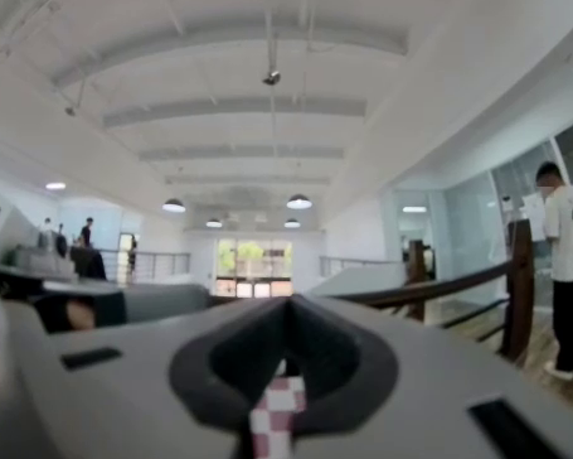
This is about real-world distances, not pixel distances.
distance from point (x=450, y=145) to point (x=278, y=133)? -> Just about 9.8 feet.
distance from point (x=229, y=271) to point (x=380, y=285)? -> Just about 16.0 feet.
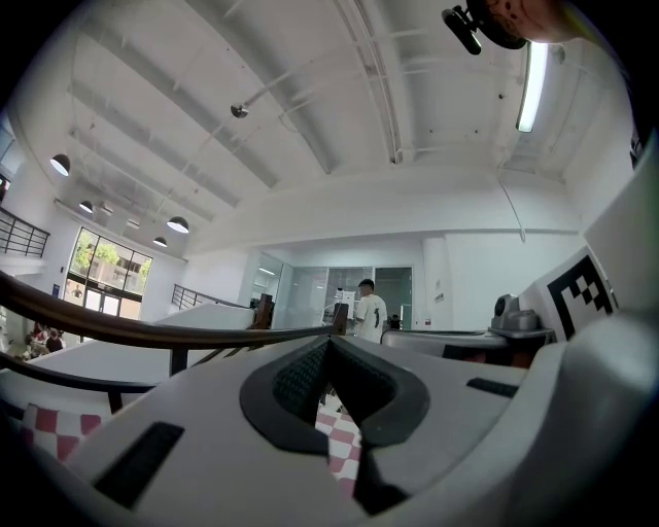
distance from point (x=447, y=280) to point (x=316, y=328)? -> Just about 4.9 feet.
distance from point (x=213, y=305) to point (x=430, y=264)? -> Just about 10.8 feet.
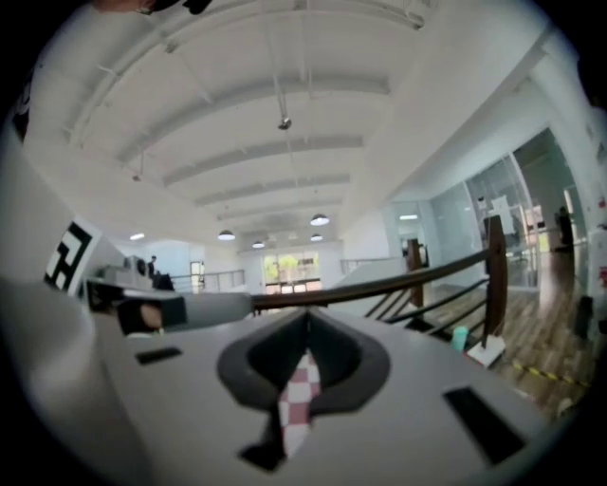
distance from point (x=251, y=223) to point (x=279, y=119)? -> Just about 13.9 feet.
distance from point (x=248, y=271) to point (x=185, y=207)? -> Just about 11.4 feet.
